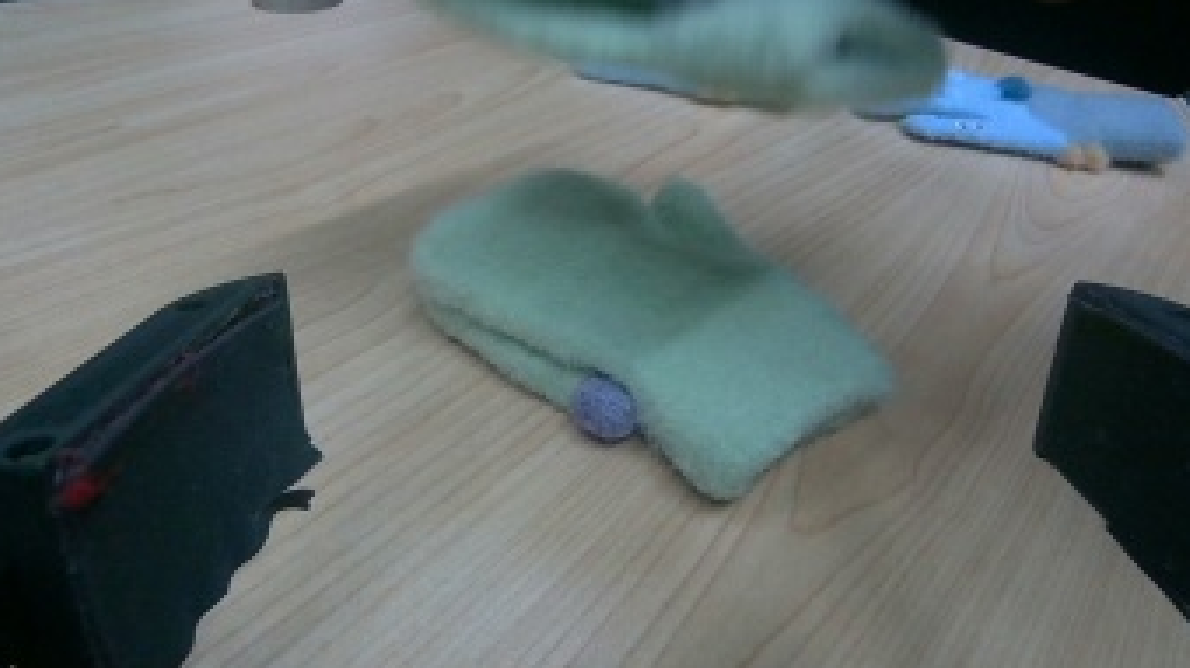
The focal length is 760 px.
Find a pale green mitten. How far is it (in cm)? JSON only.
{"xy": [645, 323], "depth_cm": 17.9}
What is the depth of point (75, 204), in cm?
24.0
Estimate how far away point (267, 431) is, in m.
0.080
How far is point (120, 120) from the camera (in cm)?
29.2
